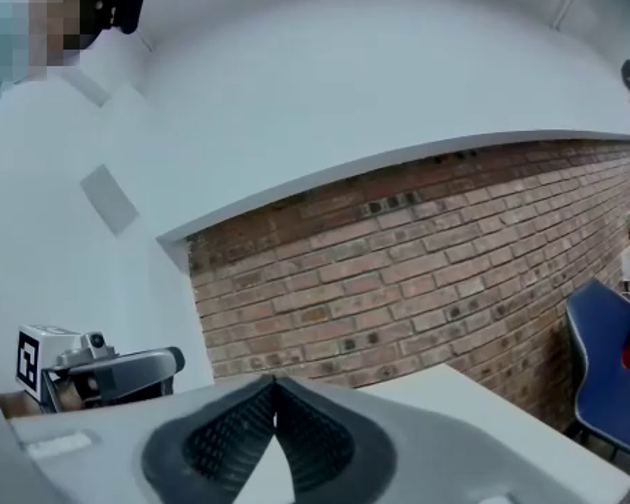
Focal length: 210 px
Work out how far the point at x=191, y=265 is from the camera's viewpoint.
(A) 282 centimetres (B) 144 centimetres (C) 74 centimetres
C
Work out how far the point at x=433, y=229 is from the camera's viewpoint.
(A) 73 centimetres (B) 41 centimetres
A
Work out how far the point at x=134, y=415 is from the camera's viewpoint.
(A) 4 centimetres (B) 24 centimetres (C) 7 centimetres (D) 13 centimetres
A
